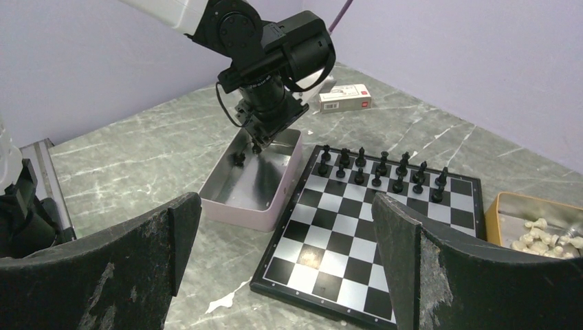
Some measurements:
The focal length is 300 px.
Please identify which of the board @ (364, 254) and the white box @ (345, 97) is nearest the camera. board
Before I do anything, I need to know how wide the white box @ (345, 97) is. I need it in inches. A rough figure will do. 2
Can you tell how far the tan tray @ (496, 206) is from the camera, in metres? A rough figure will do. 0.40
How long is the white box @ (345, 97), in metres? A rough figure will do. 0.12
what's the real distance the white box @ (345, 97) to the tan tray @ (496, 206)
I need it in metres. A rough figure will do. 0.35
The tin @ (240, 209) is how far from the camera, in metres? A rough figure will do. 0.42
